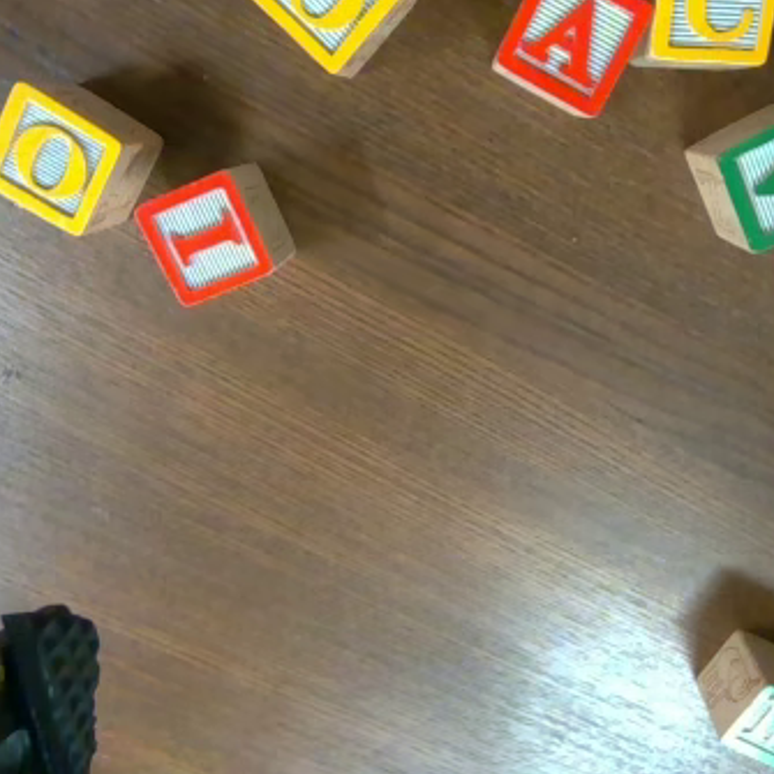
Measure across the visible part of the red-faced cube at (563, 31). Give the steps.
Actual size ≈ 2.9 cm
Edges: (522, 9), (624, 64)
Size in the image = √((624 − 522)² + (64 − 9)²) = 116 px
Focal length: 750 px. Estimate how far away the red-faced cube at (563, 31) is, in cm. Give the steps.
Depth = focal length × actual size / size in the image = 750 × 2.9 / 116 = 18.8 cm
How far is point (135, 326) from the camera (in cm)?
24.6
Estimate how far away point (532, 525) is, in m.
0.269
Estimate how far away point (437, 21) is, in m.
0.214
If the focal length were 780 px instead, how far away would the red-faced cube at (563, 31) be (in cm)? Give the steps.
Depth = focal length × actual size / size in the image = 780 × 2.9 / 116 = 19.5 cm
